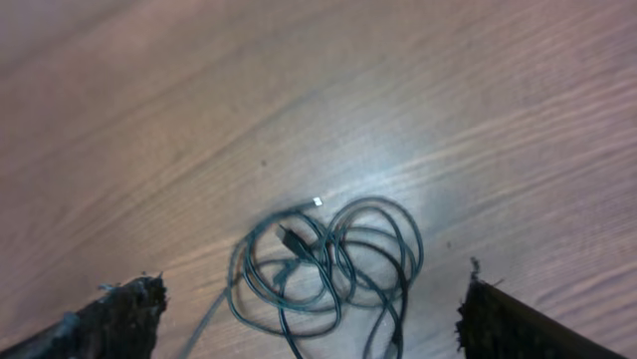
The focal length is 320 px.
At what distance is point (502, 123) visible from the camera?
32.3 cm

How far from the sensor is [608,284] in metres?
0.28

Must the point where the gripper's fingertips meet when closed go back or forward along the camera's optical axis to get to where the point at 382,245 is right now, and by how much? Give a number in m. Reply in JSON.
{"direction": "forward", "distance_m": 0.231}

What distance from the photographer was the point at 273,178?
1.195 feet

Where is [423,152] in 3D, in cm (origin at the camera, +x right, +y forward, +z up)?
(11.2, 33.4, 2.7)

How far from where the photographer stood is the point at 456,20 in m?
0.35

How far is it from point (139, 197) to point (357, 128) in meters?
0.28

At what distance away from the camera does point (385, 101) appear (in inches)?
13.89

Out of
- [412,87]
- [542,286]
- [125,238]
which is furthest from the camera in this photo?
[125,238]

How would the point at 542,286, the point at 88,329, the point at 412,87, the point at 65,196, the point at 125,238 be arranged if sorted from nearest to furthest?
the point at 88,329 → the point at 542,286 → the point at 412,87 → the point at 125,238 → the point at 65,196

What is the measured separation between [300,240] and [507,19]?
322 millimetres

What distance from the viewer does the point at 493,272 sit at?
30.1cm

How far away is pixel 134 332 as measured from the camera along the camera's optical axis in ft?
0.27

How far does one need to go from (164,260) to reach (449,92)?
0.37m

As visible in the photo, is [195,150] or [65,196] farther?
[65,196]

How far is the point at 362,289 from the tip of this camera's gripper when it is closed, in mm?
245

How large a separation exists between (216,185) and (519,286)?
32.7cm

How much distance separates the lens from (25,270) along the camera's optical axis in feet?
1.36

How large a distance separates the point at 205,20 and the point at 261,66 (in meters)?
0.11

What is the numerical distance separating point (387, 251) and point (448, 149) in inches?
4.78

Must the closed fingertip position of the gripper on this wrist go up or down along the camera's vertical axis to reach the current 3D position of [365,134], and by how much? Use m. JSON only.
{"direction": "up", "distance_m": 0.082}

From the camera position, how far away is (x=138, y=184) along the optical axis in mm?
401

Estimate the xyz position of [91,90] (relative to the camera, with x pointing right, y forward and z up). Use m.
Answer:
(-0.314, 0.447, 0.122)

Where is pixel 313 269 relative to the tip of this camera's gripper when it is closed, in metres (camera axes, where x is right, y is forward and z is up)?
(-0.002, 0.242, -0.061)

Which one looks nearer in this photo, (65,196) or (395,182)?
(395,182)

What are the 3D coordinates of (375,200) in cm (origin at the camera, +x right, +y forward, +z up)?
(6.2, 33.6, -2.4)
